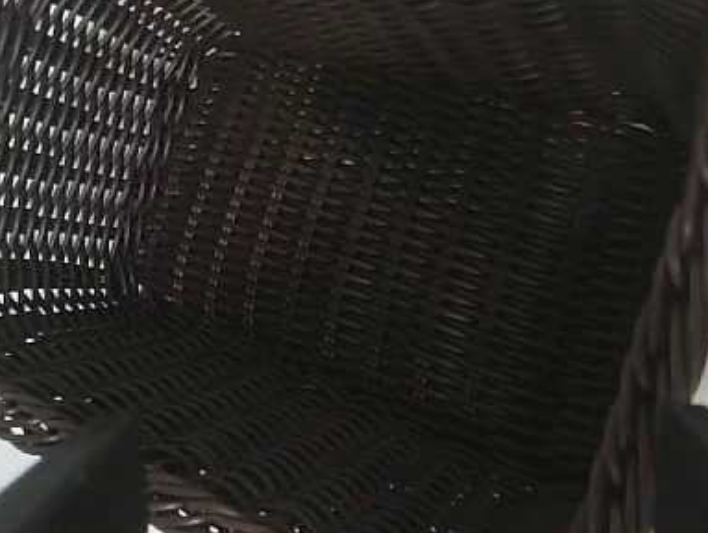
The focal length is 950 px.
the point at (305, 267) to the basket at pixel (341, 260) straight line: 1.6 centimetres
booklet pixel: booklet not visible
